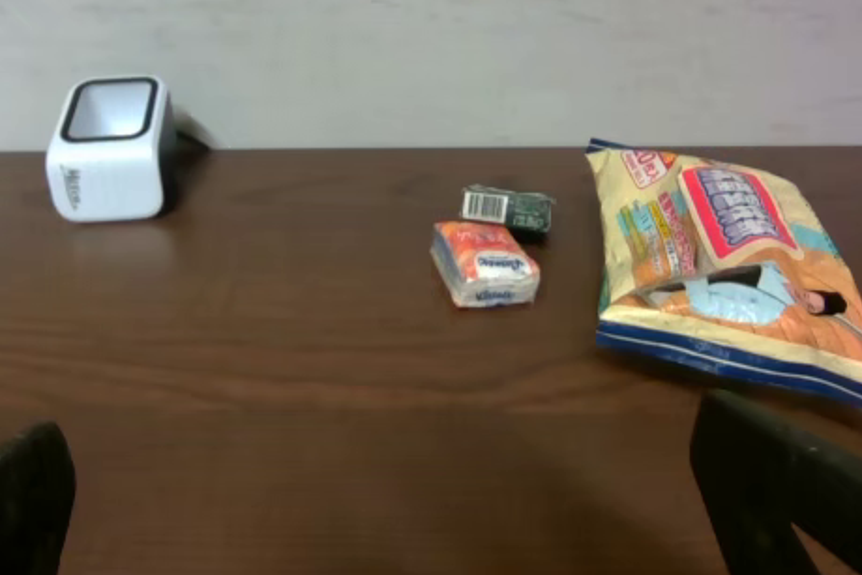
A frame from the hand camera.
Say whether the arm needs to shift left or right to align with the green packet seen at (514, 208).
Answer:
Right
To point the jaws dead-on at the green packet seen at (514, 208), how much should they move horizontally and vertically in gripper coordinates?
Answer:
Right: 10.6 centimetres, down: 9.2 centimetres
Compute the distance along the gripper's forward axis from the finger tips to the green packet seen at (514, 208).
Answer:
34.2 centimetres
